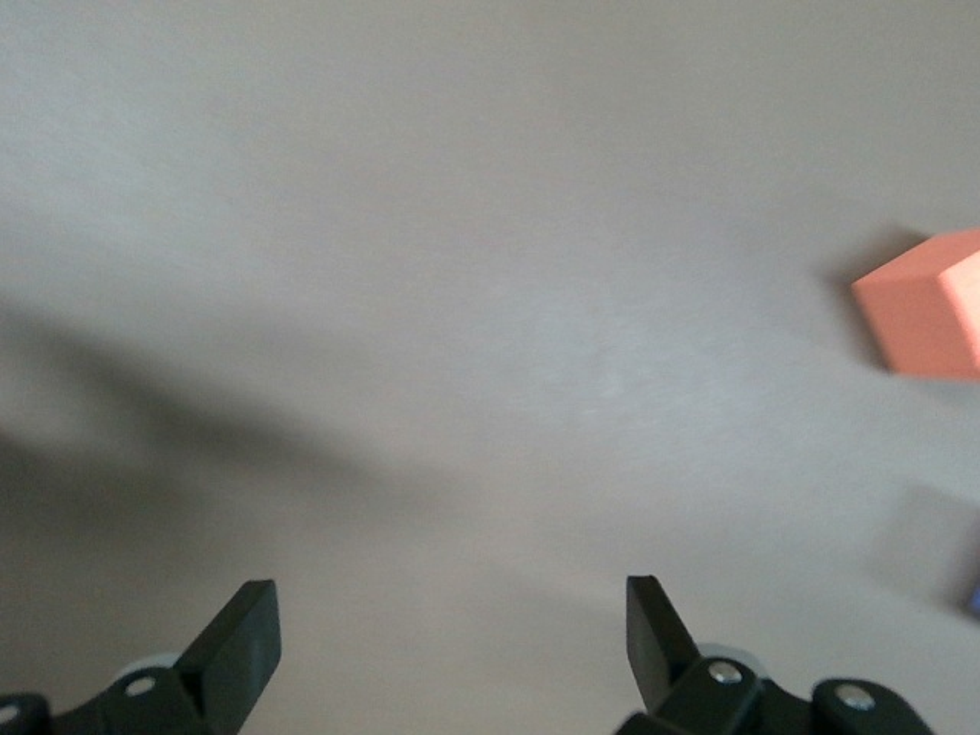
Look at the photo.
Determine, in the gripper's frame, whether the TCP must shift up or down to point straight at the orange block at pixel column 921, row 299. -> Up.
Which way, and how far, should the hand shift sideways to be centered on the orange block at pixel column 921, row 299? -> 9.1 inches right.
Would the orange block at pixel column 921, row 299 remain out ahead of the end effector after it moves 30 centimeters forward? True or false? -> False.
